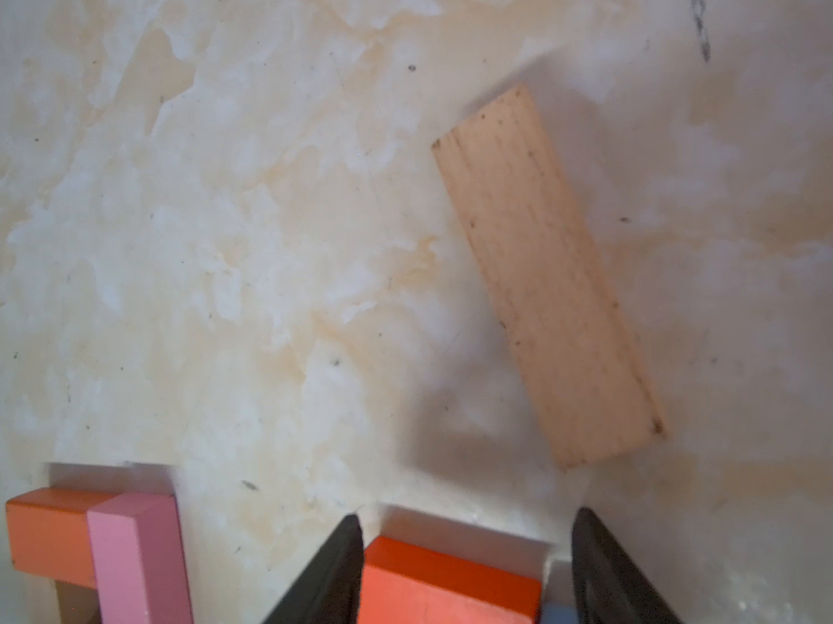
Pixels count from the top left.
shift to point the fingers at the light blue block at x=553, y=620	0.023 metres right and 0.018 metres down.
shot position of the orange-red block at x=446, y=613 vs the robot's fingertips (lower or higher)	Lower.
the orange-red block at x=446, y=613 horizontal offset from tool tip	0.004 metres left.
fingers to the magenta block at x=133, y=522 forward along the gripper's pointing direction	0.029 metres.
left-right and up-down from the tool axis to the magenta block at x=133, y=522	0.116 metres left and 0.032 metres down.
